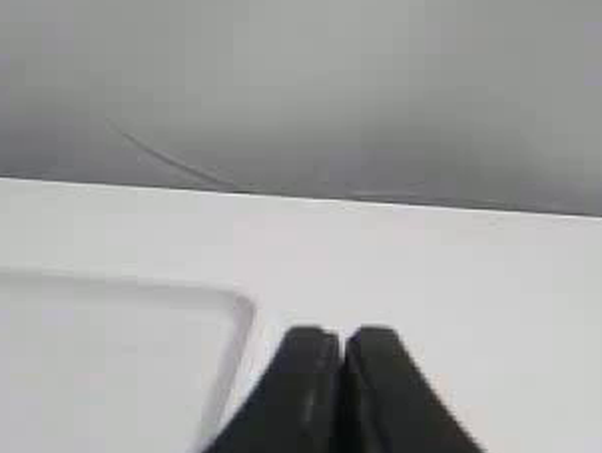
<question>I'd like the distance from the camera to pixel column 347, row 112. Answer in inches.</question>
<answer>30.7 in, roughly.</answer>
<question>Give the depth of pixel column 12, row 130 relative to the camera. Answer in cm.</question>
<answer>80.1 cm or so.</answer>
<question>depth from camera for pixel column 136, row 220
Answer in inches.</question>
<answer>The camera is 26.6 in from pixel column 136, row 220.</answer>
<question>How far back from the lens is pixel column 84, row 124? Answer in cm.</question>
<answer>Estimated at 79.6 cm.</answer>
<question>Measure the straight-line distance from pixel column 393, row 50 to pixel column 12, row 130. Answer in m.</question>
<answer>I get 0.314 m.</answer>
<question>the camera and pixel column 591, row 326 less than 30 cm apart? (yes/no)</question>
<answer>no</answer>
